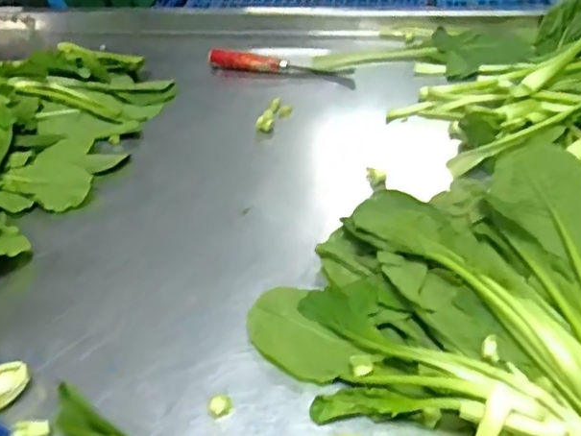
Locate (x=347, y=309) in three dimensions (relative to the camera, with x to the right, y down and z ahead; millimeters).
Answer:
(57, 92, 600)

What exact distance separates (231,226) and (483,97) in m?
0.377

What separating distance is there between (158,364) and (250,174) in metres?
0.272

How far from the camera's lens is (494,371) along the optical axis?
1.641ft

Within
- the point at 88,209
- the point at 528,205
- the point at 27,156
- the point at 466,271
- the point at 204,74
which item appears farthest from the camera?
the point at 204,74

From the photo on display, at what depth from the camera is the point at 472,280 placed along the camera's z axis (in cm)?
54.8

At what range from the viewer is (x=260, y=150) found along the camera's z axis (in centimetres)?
80.3

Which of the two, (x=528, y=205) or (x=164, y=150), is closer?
(x=528, y=205)

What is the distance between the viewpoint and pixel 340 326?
58.8cm

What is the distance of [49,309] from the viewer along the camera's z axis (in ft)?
2.170

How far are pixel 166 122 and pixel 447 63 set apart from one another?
16.38 inches

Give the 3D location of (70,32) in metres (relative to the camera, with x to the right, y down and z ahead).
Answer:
(-0.415, -0.351, 1.124)

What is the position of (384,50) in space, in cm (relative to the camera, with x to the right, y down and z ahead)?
(14.5, -25.8, 92.0)

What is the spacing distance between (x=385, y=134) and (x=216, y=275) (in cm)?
30.3

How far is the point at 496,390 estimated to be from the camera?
47.2cm

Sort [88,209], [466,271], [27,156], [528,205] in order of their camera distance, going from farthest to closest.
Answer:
[27,156] > [88,209] > [528,205] > [466,271]

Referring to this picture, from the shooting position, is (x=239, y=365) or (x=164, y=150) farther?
(x=164, y=150)

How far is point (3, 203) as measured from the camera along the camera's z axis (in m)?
0.793

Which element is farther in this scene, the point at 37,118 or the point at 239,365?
the point at 37,118

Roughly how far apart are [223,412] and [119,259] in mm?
231

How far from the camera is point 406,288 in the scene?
1.876 ft

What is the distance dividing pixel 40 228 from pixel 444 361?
0.530 meters

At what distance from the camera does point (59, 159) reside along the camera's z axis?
806 mm
